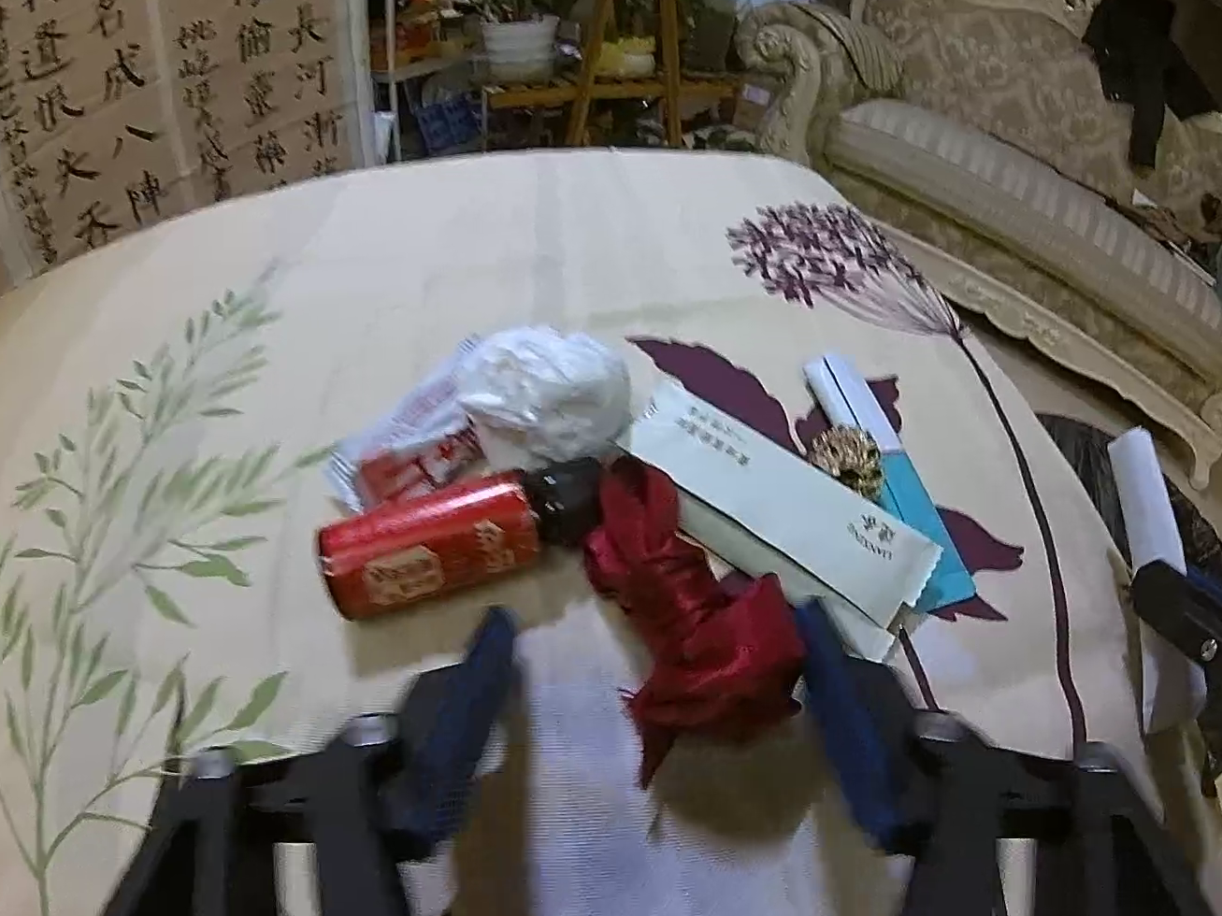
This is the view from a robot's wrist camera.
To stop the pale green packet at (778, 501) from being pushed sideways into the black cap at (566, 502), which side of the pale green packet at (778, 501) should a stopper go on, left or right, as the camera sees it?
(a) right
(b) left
b
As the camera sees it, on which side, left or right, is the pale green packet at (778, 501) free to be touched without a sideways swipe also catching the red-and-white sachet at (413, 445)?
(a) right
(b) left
a
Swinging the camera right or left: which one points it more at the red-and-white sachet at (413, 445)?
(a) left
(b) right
a
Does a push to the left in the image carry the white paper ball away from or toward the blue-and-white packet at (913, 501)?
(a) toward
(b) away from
b
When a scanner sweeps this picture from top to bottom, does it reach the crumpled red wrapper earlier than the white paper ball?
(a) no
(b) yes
a
